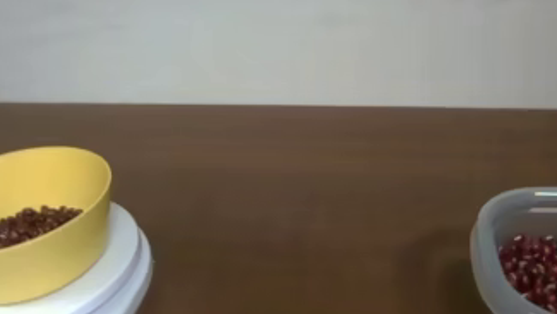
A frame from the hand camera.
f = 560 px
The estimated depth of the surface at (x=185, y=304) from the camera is 36.1 cm.
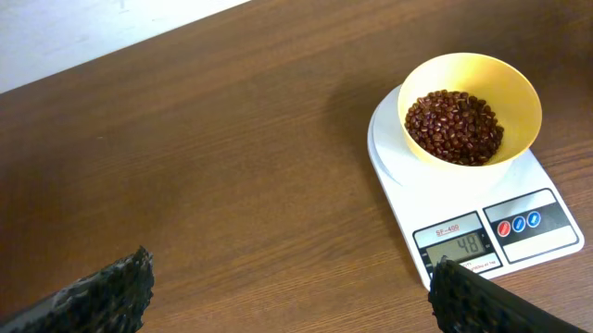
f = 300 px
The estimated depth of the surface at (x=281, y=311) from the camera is 31.5 cm.
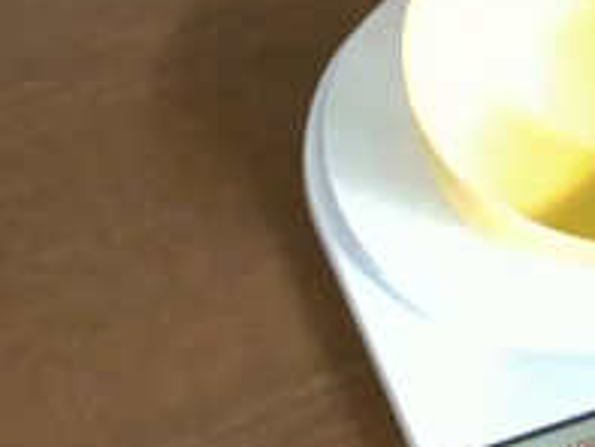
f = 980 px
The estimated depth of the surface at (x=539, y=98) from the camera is 34.5 cm.
